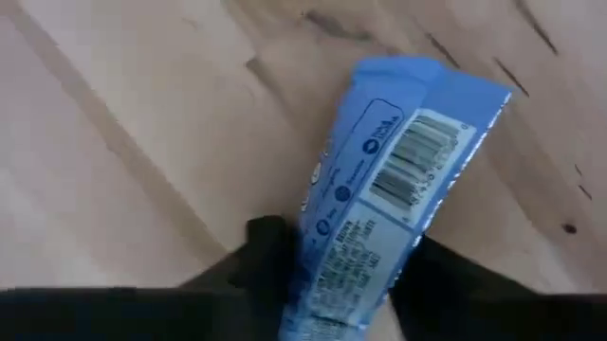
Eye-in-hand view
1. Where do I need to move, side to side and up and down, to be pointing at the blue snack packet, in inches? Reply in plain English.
Approximately 0.3 inches to the right and 1.0 inches up.
